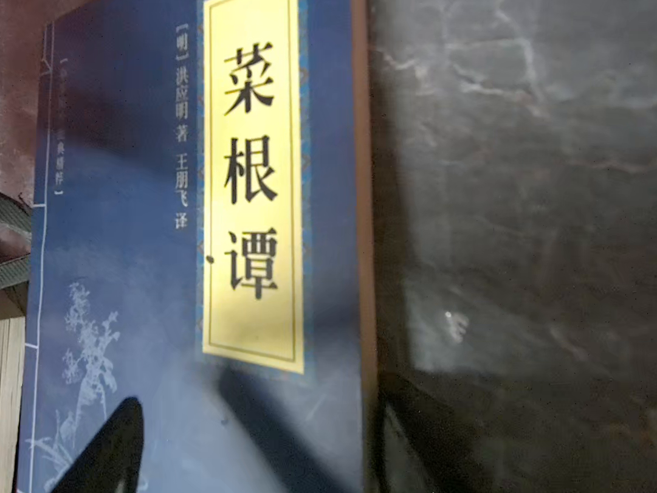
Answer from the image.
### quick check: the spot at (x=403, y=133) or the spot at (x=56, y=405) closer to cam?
the spot at (x=403, y=133)

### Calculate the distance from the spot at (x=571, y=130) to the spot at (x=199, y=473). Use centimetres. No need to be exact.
roughly 11 centimeters

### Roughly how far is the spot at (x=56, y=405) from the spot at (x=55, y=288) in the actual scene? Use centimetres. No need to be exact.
roughly 4 centimeters

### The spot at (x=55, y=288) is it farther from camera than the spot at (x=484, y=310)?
yes

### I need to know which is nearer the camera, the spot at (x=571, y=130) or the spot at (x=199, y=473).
the spot at (x=571, y=130)

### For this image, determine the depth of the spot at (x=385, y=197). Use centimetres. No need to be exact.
roughly 10 centimeters

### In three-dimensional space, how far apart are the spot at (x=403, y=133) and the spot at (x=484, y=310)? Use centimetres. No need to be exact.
roughly 4 centimeters

